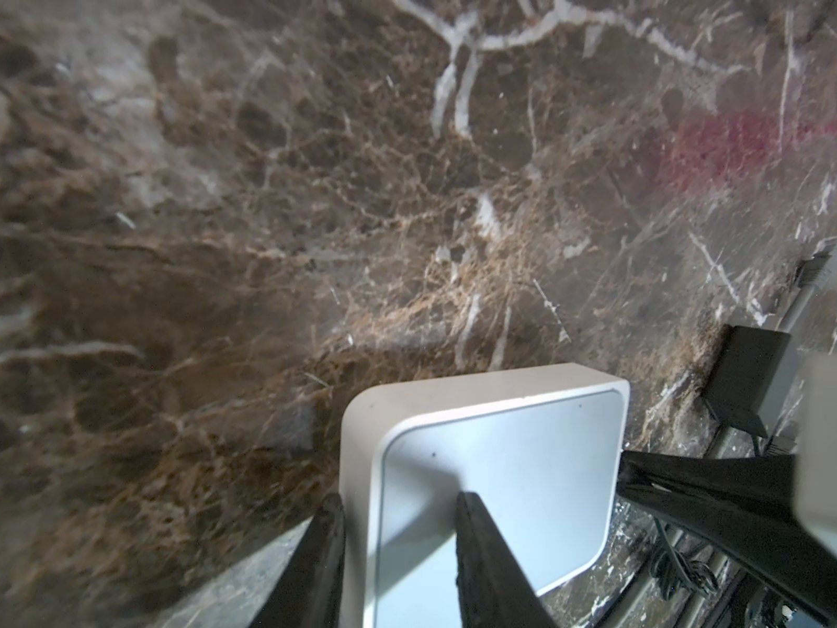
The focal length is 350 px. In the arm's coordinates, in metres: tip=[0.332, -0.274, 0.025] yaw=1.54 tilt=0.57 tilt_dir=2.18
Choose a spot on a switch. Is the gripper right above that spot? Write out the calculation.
Switch: at (495, 490)
Spot straight below the gripper: (395, 517)
Offset right in the picture ≈ 0.028 m
Offset up in the picture ≈ 0.003 m
Picture right, in the arm's axes = (cos(yaw), sin(yaw)) = (cos(1.54), sin(1.54)) = (0.031, 1.000)
Picture up, in the arm's axes = (-sin(yaw), cos(yaw)) = (-1.000, 0.031)
Move = offset right · picture right + offset up · picture up = 0.028 · (0.031, 1.000) + 0.003 · (-1.000, 0.031) = (-0.002, 0.028) m
Goal = tip + move = (0.332, -0.274) + (-0.002, 0.028) = (0.330, -0.246) m
Distance to move = √((-0.002)² + 0.028²) = 0.028 m
Lined up (within 0.02 m)? 0.028 ≥ 0.02, so no
